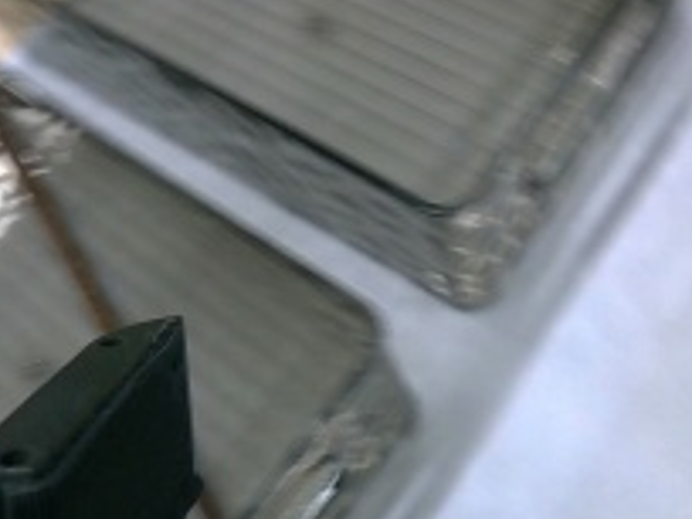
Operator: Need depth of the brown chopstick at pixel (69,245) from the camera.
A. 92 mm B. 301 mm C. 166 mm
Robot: B.
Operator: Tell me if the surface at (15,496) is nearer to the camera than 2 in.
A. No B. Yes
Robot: A.
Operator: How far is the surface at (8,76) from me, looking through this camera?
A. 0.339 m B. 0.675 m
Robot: A.
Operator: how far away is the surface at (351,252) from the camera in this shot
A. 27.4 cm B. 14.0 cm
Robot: A.
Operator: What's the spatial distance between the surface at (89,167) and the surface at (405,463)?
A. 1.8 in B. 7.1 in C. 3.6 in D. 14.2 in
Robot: B.
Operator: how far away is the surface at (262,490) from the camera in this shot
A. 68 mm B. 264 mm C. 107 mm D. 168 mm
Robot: D.
